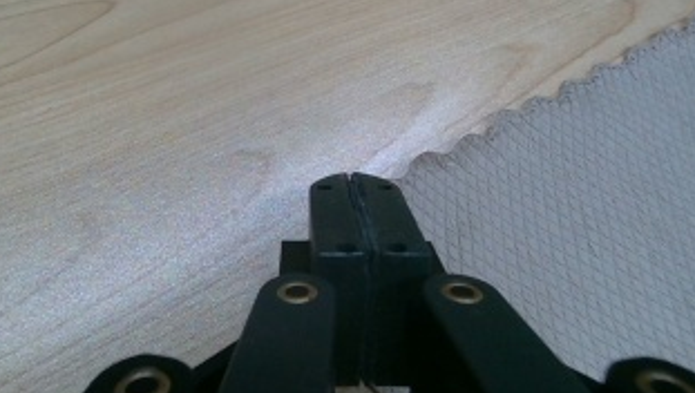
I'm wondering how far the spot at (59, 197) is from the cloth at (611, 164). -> They're about 141 millimetres apart.
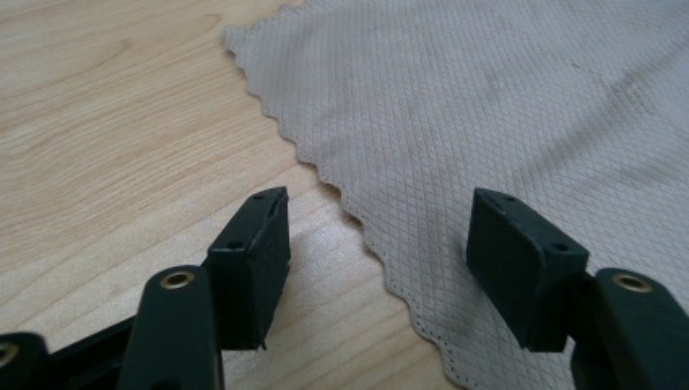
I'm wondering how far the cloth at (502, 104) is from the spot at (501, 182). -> They're about 40 millimetres apart.
